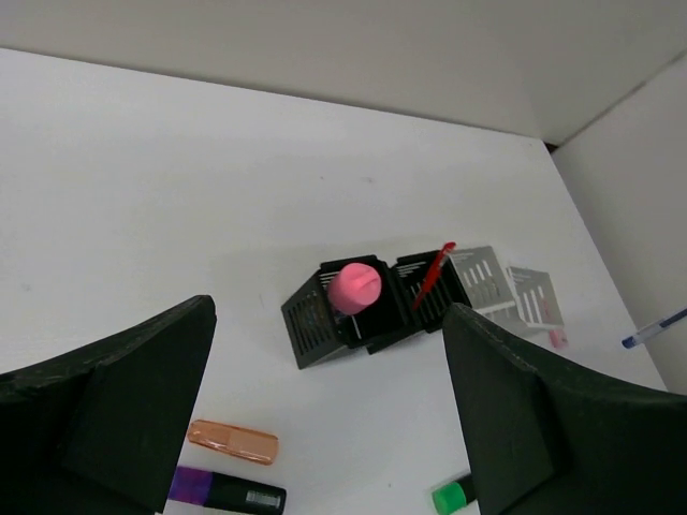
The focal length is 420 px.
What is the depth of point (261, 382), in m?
0.432
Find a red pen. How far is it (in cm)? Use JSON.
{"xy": [442, 256], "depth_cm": 47.2}
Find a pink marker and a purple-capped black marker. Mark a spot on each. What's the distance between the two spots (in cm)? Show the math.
Pink marker: pixel (354, 290), depth ≈ 37.7 cm
Purple-capped black marker: pixel (206, 488), depth ≈ 35.6 cm
Offset across the image ≈ 21.0 cm
Depth offset = 37.7 - 35.6 = 2.1 cm
Distance = √(offset across the image² + depth offset²) = √(21.0² + 2.1²) = 21.1 cm
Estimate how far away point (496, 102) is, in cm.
77.2
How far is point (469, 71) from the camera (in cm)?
67.6
